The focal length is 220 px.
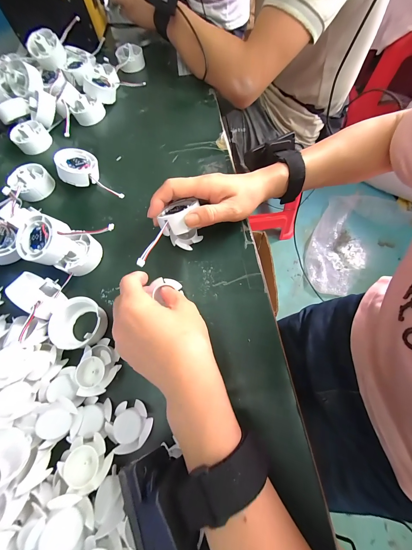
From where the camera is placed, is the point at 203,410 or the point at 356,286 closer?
the point at 203,410

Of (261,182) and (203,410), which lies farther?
(261,182)

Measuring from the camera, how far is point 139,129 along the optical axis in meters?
0.385

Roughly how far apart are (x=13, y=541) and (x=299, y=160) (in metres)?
0.445

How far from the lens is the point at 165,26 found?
408 millimetres

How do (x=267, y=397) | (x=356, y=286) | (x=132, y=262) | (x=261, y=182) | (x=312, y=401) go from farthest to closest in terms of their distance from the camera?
(x=356, y=286)
(x=312, y=401)
(x=132, y=262)
(x=261, y=182)
(x=267, y=397)

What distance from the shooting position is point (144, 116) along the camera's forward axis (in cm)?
40.7

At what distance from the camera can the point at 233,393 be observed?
22.0 cm

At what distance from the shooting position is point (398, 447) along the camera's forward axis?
0.261 m

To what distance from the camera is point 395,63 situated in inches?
41.15

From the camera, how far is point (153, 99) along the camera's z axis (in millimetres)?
425

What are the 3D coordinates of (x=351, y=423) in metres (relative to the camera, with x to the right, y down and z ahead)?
(0.223, 0.227, 0.327)

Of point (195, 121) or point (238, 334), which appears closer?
point (238, 334)

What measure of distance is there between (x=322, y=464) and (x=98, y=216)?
0.489m

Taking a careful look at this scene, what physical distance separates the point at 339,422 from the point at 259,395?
0.211m

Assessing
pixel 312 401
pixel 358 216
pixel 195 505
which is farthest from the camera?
pixel 358 216

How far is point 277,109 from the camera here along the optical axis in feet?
1.948

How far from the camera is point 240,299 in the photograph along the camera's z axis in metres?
0.253

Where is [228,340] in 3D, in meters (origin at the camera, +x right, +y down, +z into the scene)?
(0.025, 0.072, 0.237)

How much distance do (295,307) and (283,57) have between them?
837mm

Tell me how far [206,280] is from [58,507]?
0.747 feet

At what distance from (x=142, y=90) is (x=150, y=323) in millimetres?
491

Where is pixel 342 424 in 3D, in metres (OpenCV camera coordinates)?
(0.210, 0.230, 0.329)
